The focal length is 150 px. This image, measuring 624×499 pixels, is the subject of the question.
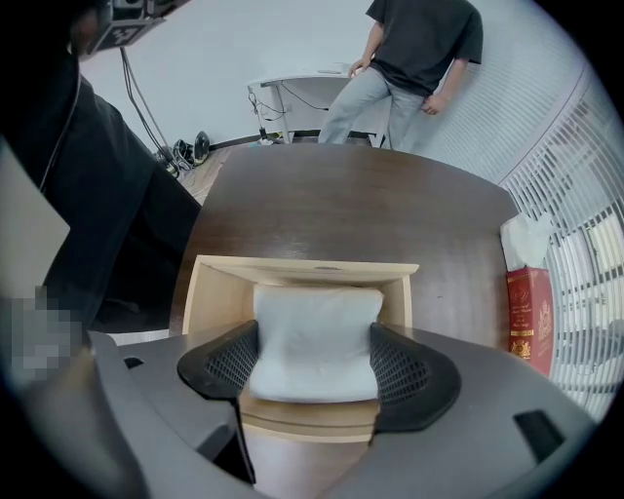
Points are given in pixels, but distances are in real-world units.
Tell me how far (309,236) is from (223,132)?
2201 millimetres

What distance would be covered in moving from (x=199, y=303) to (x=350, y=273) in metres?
0.112

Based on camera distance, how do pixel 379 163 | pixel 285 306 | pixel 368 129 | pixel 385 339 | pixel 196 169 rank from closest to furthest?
pixel 385 339 → pixel 285 306 → pixel 379 163 → pixel 368 129 → pixel 196 169

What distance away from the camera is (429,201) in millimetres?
197

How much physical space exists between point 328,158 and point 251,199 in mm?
151

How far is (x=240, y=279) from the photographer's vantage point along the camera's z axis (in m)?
0.140

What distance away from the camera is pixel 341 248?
0.580 feet

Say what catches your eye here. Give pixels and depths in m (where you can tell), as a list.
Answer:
- pale wooden open-topped holder (220, 291): 0.114 m
- dark brown wooden table (342, 200): 0.202 m
- black T-shirt (414, 40)

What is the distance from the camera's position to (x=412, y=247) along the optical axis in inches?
6.79

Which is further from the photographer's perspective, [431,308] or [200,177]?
[200,177]

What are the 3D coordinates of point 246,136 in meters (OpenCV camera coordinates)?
(-0.835, -1.421, 1.489)

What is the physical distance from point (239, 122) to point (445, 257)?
84.59 inches

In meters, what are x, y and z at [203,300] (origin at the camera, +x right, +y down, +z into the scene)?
(-0.083, 0.039, 0.094)

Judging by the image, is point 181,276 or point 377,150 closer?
point 181,276

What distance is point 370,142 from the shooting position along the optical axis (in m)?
1.318

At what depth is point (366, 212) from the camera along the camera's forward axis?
19.3 cm

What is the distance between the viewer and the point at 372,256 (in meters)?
0.171

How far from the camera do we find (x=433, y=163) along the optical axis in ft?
0.762
